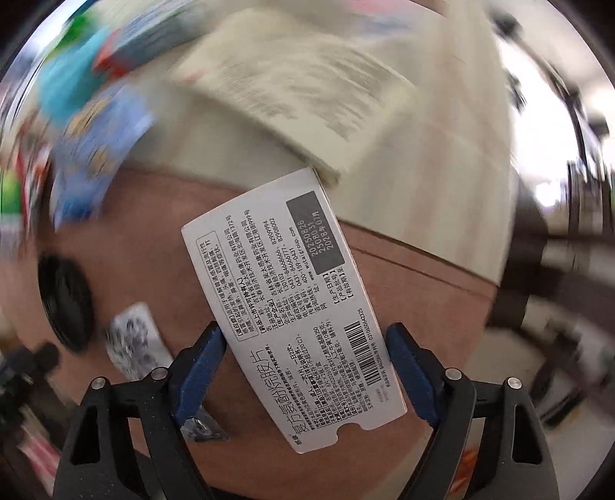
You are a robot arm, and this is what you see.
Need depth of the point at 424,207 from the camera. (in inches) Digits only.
4.2
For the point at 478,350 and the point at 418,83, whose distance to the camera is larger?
point at 478,350
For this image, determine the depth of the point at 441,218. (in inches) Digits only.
4.2
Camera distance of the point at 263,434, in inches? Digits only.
4.4
